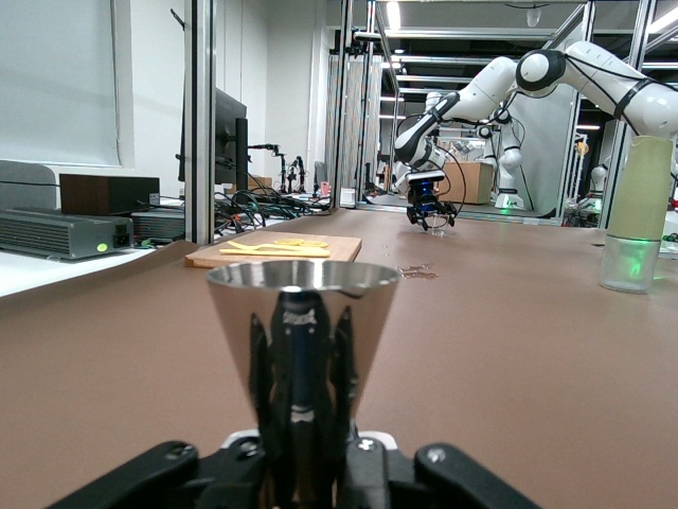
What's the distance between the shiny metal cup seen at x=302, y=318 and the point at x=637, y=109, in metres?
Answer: 1.189 metres
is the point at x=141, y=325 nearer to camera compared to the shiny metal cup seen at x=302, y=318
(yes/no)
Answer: no
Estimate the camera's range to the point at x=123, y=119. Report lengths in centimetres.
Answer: 302.3 centimetres
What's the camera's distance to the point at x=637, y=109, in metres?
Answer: 0.969 metres
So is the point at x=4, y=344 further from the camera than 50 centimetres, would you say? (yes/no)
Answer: no
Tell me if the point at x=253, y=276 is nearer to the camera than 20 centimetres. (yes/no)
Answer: yes
